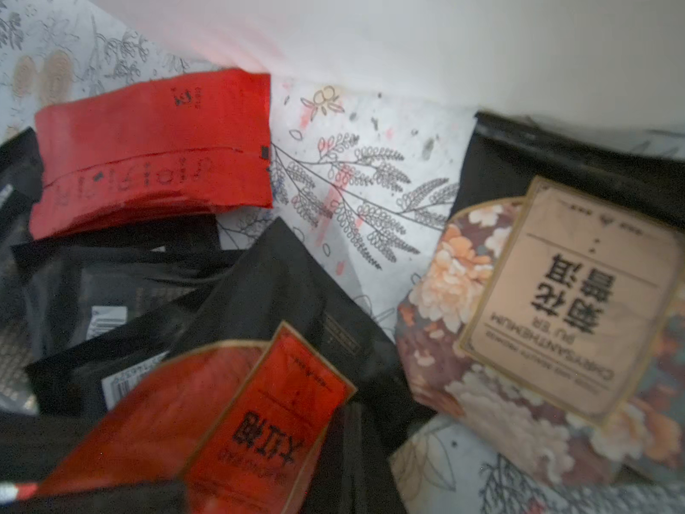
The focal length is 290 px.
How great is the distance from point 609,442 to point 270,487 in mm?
88

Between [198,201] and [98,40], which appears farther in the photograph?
[98,40]

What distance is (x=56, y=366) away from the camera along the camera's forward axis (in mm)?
104

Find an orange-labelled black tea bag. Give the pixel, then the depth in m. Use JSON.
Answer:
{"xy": [256, 422], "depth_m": 0.077}

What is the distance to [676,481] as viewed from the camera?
6.4cm

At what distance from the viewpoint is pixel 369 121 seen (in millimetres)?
102

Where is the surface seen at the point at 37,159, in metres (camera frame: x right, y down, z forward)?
(-0.135, -0.040, 0.132)

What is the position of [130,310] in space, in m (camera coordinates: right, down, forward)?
(-0.083, 0.020, 0.115)

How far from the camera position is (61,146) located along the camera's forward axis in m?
0.120

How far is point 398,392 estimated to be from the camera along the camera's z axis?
9.2 centimetres

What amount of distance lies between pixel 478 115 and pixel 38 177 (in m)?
0.180

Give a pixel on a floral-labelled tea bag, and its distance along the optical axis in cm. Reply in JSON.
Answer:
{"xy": [567, 312], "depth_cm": 7.1}

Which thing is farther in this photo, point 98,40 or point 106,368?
point 98,40

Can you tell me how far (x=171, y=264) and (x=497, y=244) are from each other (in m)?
0.118

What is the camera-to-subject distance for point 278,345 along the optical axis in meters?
0.081

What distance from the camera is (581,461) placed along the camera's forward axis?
6.9 cm

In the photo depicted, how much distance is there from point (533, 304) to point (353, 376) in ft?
0.184

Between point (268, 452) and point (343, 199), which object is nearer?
point (268, 452)

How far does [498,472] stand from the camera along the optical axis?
0.082 m
